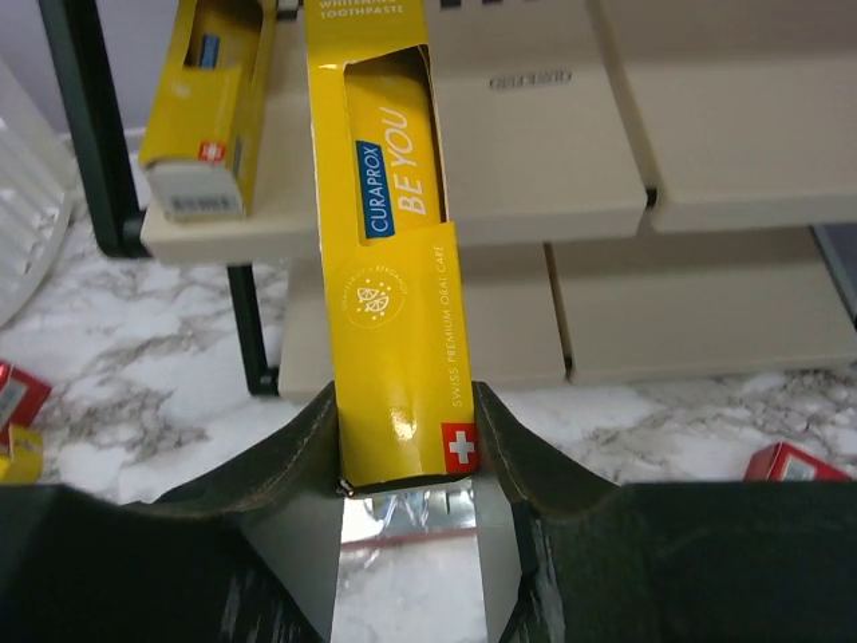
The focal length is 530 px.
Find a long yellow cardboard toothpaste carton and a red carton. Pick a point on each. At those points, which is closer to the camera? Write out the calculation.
Long yellow cardboard toothpaste carton: at (388, 237), depth ≈ 13.7 cm
Red carton: at (24, 394), depth ≈ 43.0 cm
Compare the depths: 13.7 < 43.0
Closer to the camera: long yellow cardboard toothpaste carton
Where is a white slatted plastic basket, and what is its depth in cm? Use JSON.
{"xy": [36, 166], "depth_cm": 48.2}
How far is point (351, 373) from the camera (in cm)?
12.9
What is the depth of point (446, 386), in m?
0.13
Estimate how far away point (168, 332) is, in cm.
47.6
